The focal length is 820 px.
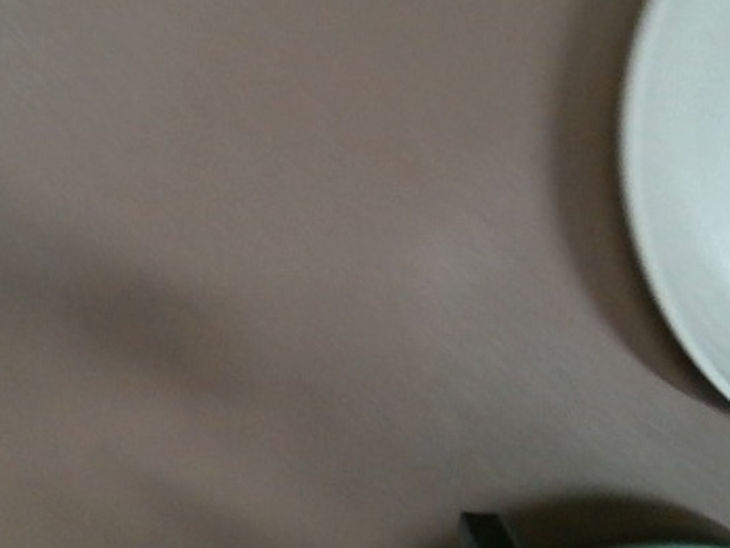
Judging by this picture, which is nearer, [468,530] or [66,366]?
[468,530]

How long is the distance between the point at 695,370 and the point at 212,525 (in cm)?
15.9

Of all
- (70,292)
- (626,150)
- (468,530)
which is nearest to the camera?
(468,530)

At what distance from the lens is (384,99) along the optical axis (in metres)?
0.240

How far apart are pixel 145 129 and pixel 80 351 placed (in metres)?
0.067

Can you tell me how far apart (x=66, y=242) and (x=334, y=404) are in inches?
3.63

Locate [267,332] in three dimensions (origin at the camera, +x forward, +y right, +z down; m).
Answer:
(0.239, -0.029, 0.017)

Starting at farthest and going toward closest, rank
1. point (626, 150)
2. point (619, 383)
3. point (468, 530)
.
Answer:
point (619, 383) > point (626, 150) > point (468, 530)

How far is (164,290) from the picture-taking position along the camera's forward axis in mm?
231

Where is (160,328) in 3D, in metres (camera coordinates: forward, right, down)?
(0.232, -0.059, 0.016)

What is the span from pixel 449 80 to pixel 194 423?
0.126 meters

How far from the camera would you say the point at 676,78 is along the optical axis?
25.6 cm

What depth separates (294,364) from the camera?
0.242 metres

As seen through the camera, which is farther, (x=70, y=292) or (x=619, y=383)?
(x=619, y=383)

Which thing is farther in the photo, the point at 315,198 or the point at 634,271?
the point at 634,271

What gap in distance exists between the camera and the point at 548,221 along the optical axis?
25.6 centimetres

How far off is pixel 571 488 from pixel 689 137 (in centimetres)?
11.4

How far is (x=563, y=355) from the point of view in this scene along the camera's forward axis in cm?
26.1

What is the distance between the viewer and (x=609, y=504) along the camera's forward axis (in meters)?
0.270

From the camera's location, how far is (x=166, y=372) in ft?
0.766

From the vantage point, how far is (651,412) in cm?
27.0

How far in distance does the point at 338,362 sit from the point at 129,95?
99mm

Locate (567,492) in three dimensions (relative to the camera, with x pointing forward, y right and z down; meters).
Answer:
(0.266, 0.063, 0.068)
